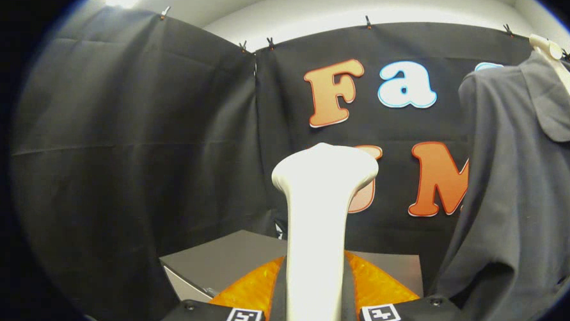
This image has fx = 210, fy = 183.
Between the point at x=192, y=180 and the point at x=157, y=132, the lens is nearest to the point at x=157, y=132.
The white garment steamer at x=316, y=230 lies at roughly 11.5 cm from the camera.
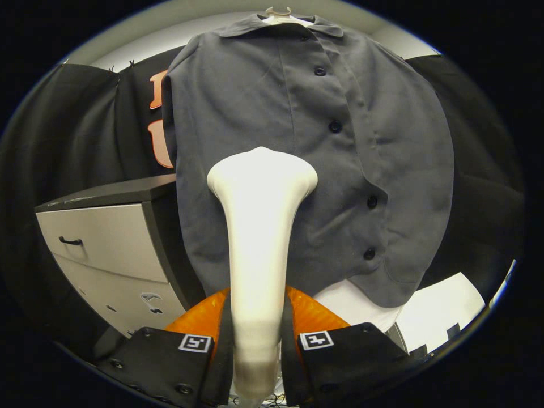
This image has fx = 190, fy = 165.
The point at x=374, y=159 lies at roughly 20.5 cm from the camera.
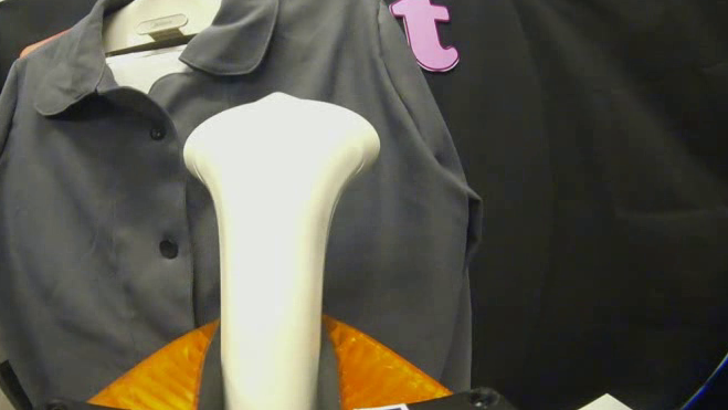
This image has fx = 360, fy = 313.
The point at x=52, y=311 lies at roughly 21.6 cm from the camera.
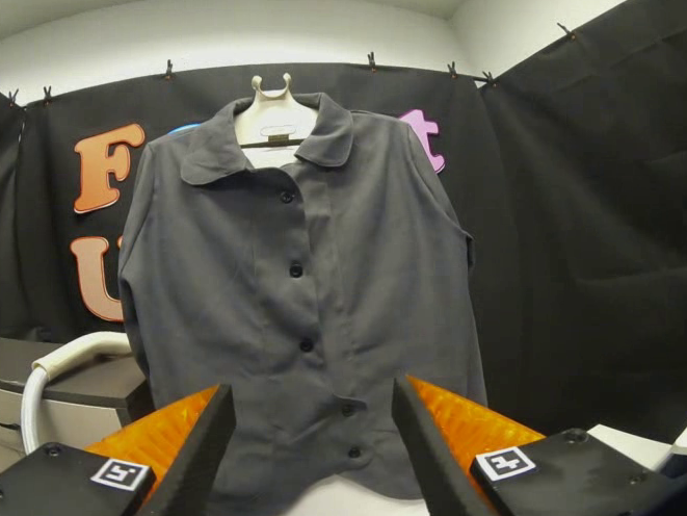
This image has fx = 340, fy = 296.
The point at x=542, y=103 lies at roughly 111.4 cm from the camera.
